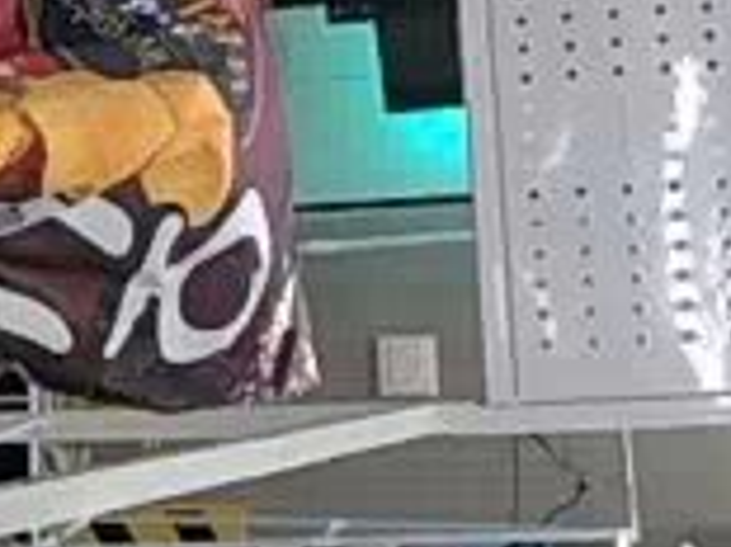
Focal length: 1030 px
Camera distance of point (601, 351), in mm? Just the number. 534
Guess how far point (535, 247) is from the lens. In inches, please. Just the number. 21.4
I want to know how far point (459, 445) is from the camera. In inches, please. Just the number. 87.4
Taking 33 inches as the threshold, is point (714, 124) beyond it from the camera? no
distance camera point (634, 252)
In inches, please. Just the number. 21.3
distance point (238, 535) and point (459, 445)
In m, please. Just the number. 0.496
